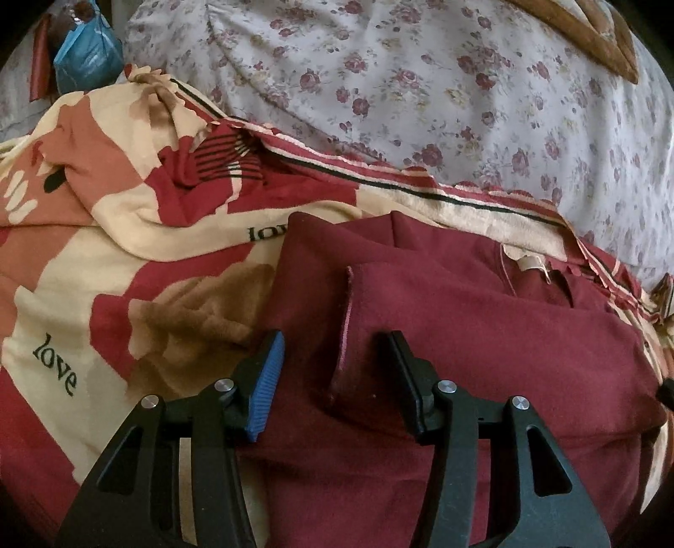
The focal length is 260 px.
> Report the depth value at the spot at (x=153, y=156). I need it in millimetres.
197
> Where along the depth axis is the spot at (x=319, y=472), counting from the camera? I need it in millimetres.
81
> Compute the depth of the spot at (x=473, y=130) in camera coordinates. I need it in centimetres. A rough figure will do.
22
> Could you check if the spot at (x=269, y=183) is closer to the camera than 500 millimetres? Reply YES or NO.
YES
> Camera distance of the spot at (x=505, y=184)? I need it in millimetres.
236
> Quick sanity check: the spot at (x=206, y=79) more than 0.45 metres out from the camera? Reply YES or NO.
NO
